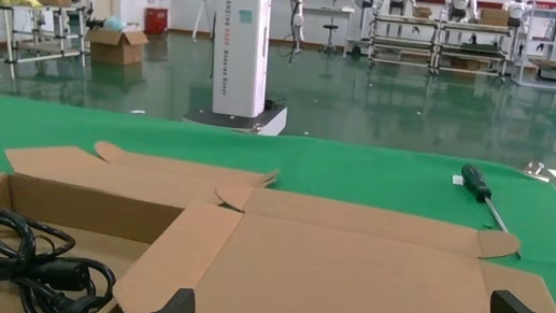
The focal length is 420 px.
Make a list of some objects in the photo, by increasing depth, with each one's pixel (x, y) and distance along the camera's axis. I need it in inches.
- screwdriver: [473, 180]; 26.0 in
- brown cardboard carton: [110, 47]; 199.4 in
- brown cardboard carton: [498, 17]; 237.5 in
- red box: [156, 19]; 269.7 in

